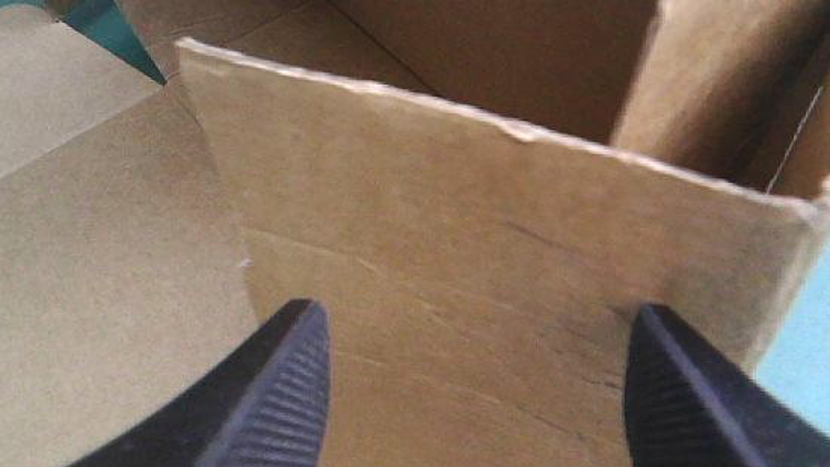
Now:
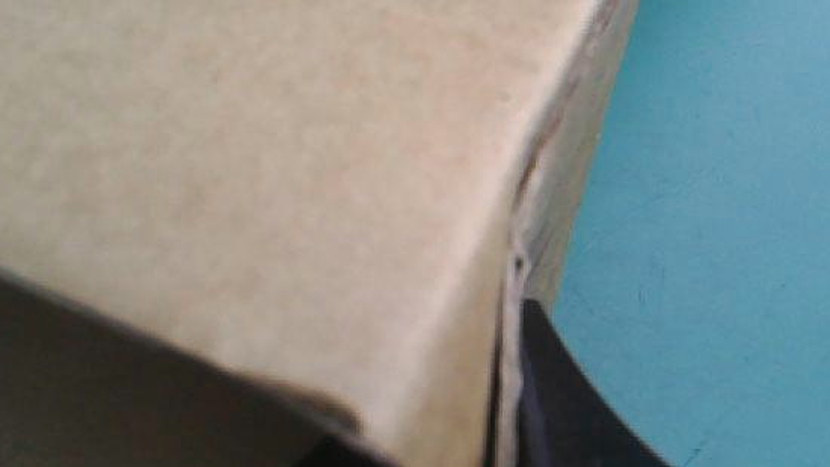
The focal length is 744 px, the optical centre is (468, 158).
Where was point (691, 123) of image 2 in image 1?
out of view
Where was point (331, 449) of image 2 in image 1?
on the gripper
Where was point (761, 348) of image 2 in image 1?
out of view
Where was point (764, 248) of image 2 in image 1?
out of view
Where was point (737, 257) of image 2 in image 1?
out of view
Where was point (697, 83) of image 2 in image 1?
out of view
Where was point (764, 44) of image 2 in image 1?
out of view
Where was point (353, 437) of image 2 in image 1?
on the gripper
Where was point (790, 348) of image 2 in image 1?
out of view
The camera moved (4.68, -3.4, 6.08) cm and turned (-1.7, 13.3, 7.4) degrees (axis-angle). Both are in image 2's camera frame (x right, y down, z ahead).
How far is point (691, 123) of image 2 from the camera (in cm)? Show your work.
Same point in image 1: out of view, so can't triangulate
Estimated depth ≈ 31.8 cm
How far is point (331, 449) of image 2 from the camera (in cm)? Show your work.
Same point in image 1: it moves with the camera, so can't triangulate
Estimated depth ≈ 7.7 cm
